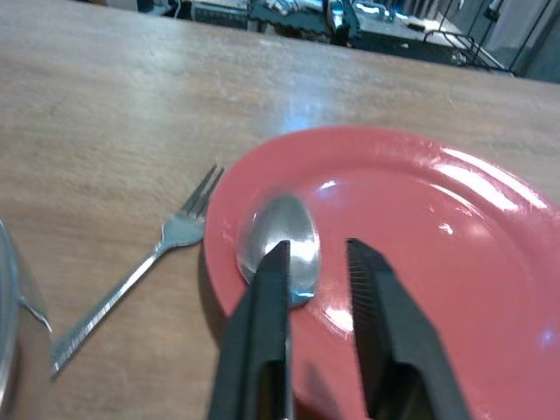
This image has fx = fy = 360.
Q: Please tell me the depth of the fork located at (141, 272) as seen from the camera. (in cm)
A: It's 16.8cm away.
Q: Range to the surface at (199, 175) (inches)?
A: The depth is 8.8in.
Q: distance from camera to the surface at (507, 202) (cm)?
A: The depth is 22.8cm.
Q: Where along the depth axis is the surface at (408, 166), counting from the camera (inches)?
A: Depth: 9.8in.
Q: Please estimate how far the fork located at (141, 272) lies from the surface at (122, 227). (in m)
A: Looks like 0.031m.
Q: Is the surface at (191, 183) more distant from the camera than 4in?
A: yes
